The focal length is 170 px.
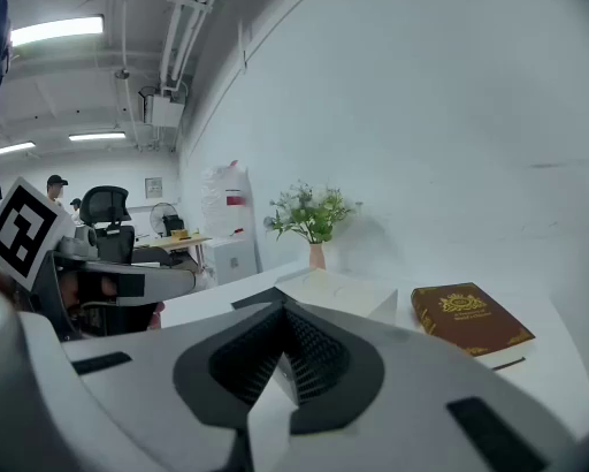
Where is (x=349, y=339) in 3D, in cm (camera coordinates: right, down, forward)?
(2.4, 4.6, 7.1)

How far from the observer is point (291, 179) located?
0.809m

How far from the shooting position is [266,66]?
0.784 meters

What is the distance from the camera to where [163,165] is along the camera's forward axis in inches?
159.97

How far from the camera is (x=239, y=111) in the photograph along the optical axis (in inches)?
43.19

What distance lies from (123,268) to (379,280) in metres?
0.623

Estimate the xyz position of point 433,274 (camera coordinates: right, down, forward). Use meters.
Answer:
(0.401, 0.117, 0.433)

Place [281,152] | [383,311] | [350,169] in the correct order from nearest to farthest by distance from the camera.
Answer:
[383,311] → [350,169] → [281,152]

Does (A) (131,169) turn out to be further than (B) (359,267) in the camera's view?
Yes

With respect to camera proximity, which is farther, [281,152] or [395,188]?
[281,152]

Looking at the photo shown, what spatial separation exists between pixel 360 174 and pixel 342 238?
0.246 metres

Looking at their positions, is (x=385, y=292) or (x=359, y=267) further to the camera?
(x=359, y=267)

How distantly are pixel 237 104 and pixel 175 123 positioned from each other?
2.732 meters

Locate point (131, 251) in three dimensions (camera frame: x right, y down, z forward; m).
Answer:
(-1.061, 0.124, 0.882)

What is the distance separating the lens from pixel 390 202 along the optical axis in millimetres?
496

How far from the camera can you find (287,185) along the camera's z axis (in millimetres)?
846

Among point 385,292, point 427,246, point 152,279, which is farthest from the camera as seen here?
point 427,246

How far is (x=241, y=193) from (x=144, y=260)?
1.188m

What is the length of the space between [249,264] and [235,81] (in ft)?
4.935

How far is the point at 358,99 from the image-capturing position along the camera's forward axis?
48.2 centimetres

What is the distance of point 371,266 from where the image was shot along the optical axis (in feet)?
1.924

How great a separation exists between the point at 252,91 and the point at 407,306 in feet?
4.552

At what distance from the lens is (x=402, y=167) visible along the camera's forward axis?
1.464 ft
